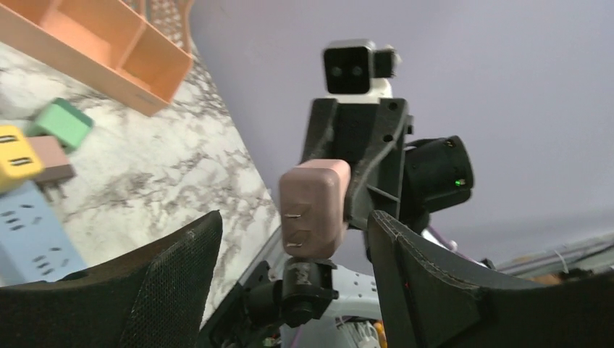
Keeping the gripper fixed, to line up with it the yellow plug at pixel (22, 167) would have to be pushed in this view to the right.
In the image, the sideways direction toward the teal plug at pixel (62, 122) for the gripper is left.
